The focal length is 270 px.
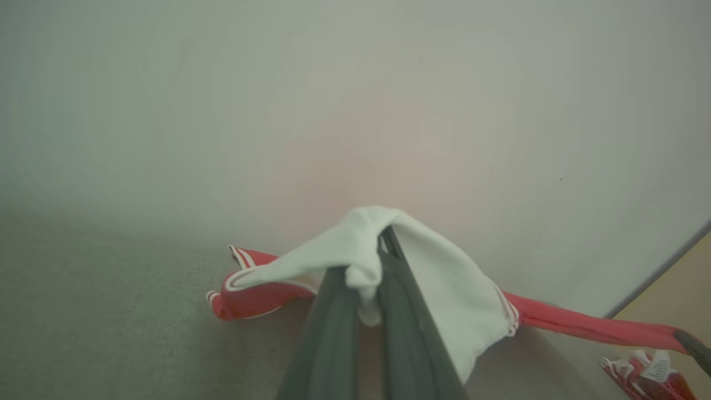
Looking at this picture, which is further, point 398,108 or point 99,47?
point 398,108

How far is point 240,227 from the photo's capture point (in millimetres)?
406

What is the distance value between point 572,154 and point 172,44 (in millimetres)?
641

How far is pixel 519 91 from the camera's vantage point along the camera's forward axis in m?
0.404

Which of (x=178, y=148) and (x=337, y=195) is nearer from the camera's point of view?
(x=178, y=148)

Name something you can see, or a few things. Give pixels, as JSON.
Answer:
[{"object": "garment", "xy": [445, 294]}]

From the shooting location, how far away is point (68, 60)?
0.829 ft

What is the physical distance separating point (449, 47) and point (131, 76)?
1.230 ft

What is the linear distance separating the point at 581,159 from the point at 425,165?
0.326 m

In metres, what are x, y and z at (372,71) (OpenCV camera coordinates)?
(0.021, -0.177, 0.339)

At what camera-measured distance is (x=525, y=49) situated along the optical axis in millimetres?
371

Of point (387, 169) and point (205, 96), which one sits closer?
point (205, 96)

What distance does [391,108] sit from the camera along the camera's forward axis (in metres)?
0.369

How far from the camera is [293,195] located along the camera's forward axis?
15.77 inches

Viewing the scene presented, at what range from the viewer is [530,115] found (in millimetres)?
431

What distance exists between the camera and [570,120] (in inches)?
17.85

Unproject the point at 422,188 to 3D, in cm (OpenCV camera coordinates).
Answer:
(11.2, -3.9, 45.4)

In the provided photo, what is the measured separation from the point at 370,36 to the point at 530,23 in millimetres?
228
